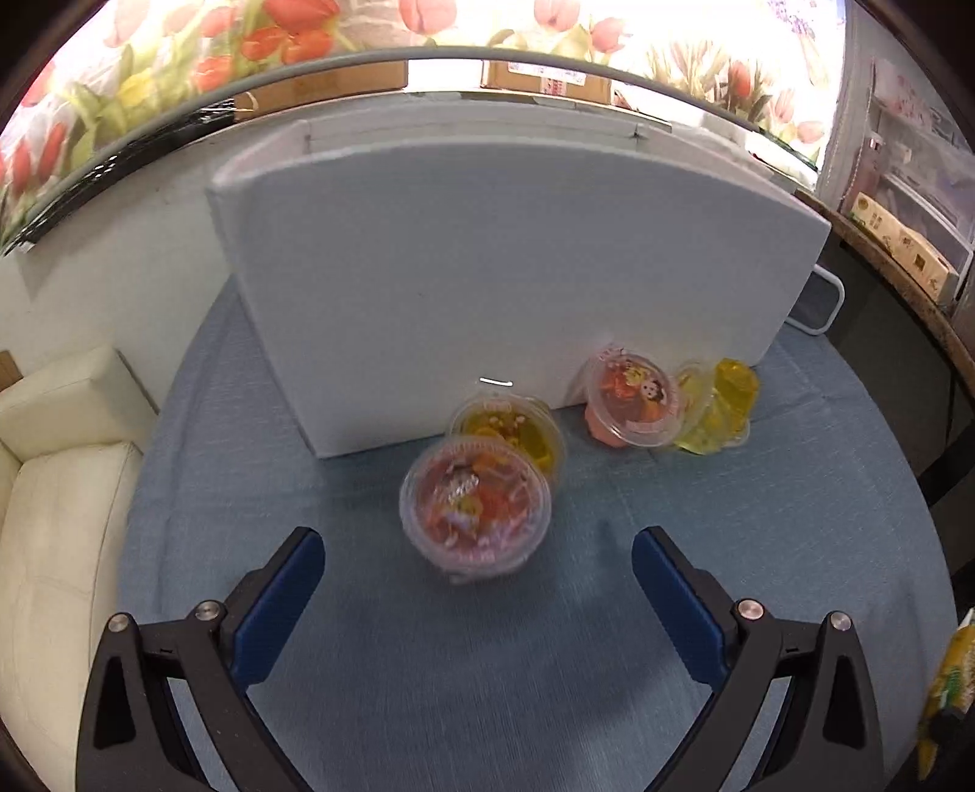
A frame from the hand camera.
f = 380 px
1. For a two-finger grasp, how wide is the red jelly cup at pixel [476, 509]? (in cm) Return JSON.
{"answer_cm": 4.9}
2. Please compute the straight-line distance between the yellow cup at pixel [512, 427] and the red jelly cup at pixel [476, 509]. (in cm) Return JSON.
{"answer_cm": 3.3}
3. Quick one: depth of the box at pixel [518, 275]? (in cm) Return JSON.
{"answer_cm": 11.0}
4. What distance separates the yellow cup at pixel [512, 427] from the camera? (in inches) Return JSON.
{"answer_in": 5.1}
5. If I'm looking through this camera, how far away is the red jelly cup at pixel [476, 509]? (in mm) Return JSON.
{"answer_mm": 113}
